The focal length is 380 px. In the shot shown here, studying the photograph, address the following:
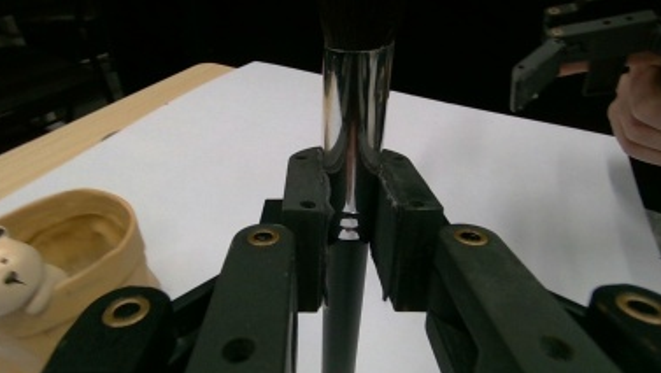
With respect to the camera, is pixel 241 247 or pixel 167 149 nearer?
pixel 241 247

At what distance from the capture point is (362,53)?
7.6 centimetres

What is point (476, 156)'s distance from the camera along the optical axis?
1.345 ft

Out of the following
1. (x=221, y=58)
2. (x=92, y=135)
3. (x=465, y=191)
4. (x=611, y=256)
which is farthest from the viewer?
(x=221, y=58)

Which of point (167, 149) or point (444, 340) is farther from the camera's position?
point (167, 149)

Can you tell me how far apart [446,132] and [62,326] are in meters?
0.402

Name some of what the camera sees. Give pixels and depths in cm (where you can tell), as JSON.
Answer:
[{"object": "brush", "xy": [355, 181], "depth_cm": 9.1}, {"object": "holder", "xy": [72, 275]}, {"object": "bear", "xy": [0, 272], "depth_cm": 13.1}]

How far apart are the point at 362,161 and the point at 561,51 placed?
0.186 meters

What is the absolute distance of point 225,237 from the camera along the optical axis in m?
0.286

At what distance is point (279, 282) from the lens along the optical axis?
0.202 feet

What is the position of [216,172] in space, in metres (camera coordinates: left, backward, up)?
(0.107, -0.352, 0.013)

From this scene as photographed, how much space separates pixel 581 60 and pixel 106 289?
0.279m

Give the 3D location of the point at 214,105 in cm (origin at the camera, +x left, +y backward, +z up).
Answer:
(14.3, -46.1, 9.9)

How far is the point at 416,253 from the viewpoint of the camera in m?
0.081

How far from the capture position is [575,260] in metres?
0.297

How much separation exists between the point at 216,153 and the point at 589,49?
309 millimetres

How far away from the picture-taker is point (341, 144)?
0.288ft

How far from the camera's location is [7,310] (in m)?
0.136
